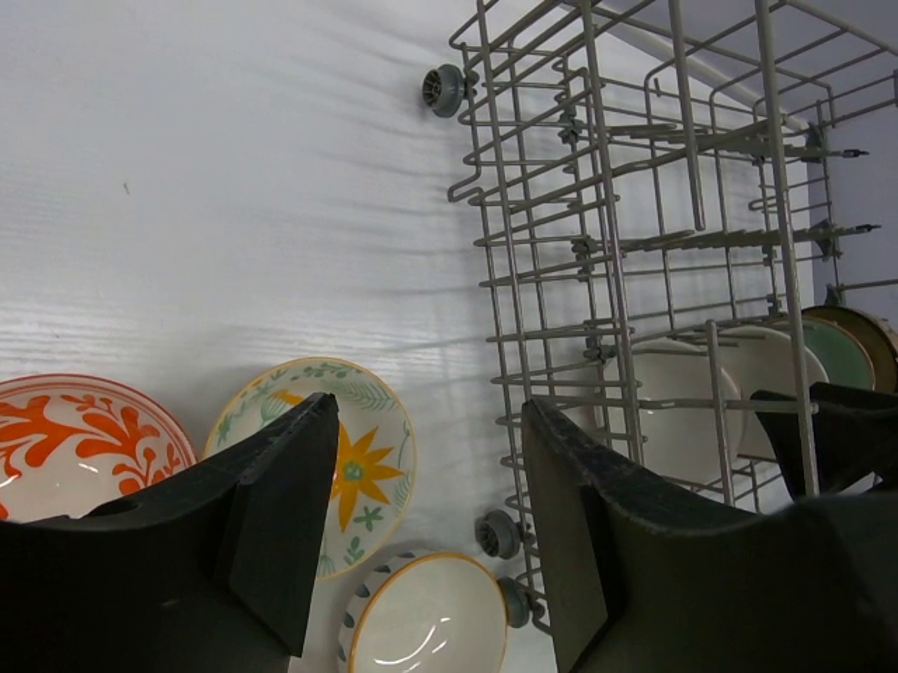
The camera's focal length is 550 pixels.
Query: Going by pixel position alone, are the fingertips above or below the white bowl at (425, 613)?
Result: The fingertips appear above the white bowl at (425, 613) in the photo.
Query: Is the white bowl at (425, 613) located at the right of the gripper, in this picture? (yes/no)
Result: no
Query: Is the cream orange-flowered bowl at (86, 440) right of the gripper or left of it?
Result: From what I can see, left.
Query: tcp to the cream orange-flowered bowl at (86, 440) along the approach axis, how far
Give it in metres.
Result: 0.051 m in the pointing direction.
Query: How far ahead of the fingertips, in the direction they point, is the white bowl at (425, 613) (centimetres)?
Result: Roughly 0.7 cm.
